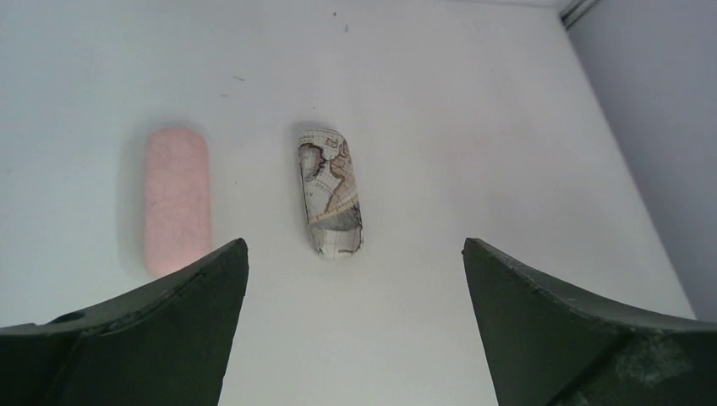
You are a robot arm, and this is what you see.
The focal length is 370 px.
The map-printed case at (332, 206) has a width of 60 millimetres.
The true length of the map-printed case at (332, 206), not its pixel size, is 152 millimetres.
